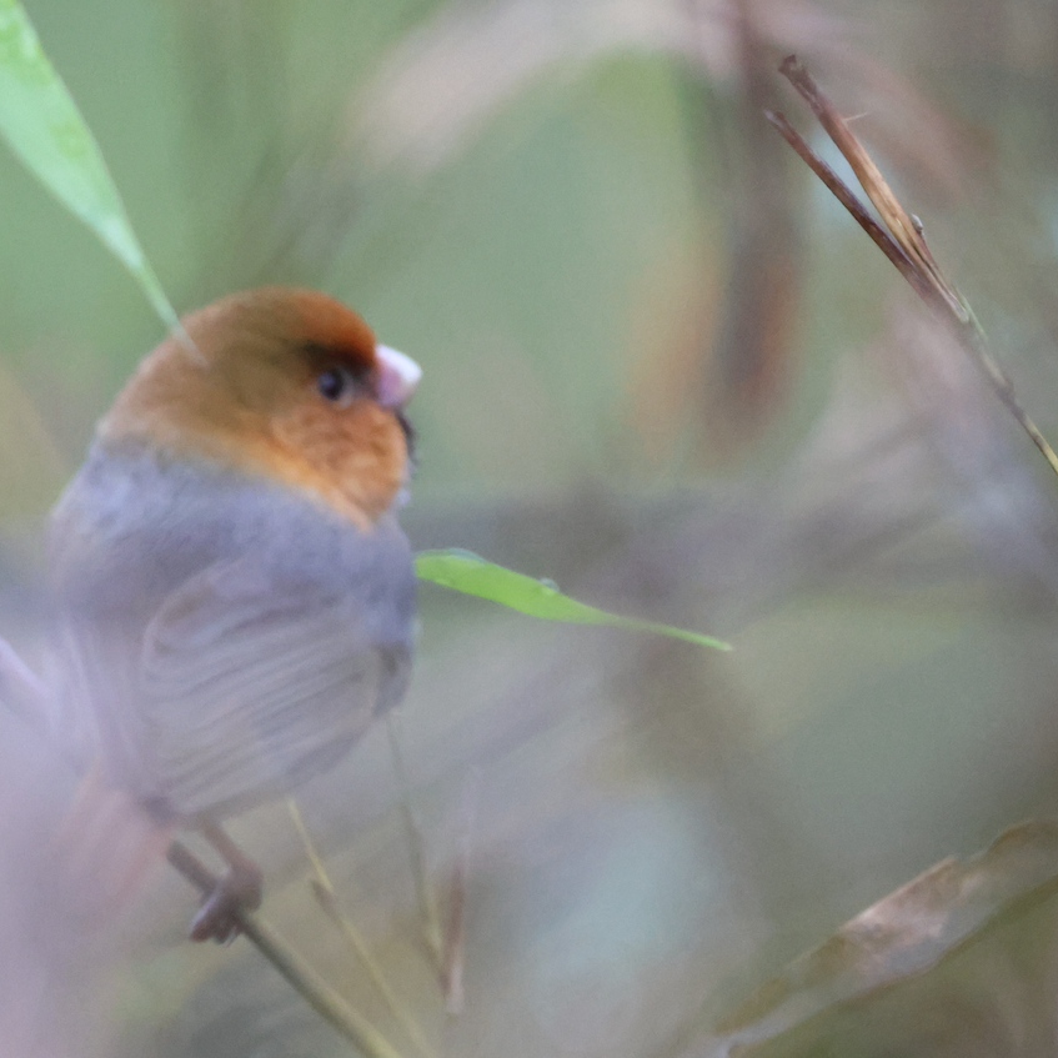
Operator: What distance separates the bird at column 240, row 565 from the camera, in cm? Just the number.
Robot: 24.5
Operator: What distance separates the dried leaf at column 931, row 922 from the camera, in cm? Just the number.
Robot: 21.0
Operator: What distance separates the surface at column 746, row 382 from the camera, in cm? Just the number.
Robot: 30.2
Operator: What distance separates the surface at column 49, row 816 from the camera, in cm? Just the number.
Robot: 22.7
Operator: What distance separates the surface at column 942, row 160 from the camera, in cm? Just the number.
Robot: 29.0
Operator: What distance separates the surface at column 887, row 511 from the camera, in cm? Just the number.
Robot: 30.2
